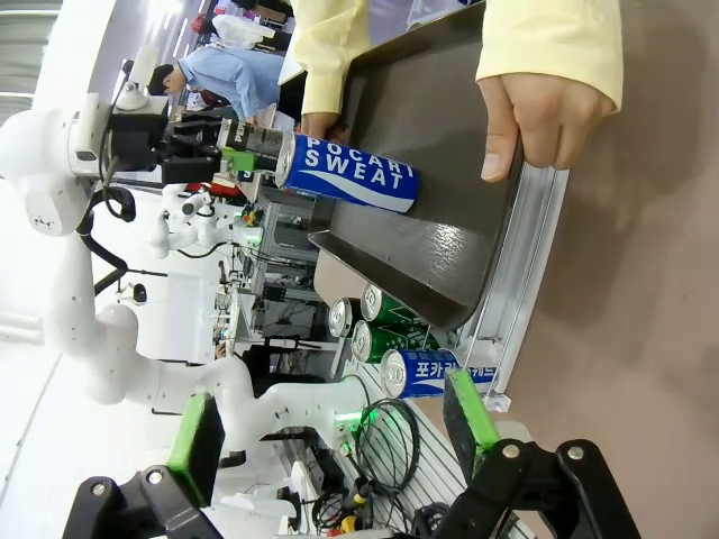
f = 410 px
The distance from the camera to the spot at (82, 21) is 2.838 metres.
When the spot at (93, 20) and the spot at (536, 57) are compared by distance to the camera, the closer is the spot at (536, 57).
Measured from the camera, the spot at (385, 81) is 0.500 metres away.
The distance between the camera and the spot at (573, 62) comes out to 0.199 metres.
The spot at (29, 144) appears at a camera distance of 0.339 metres.
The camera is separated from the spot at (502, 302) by 0.468 metres.
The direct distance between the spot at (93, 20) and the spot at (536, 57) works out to 4.654 metres.
